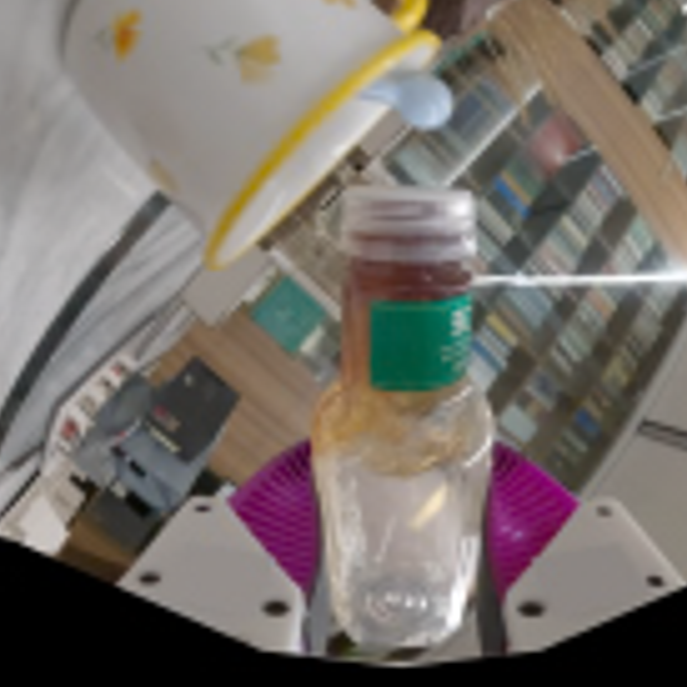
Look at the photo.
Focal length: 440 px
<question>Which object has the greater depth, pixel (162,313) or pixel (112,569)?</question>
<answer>pixel (112,569)</answer>
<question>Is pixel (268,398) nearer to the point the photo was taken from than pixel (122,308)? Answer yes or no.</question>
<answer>No.</answer>
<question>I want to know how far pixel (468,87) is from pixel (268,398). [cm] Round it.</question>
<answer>210</answer>
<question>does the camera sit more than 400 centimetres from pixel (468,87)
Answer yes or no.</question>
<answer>No.</answer>
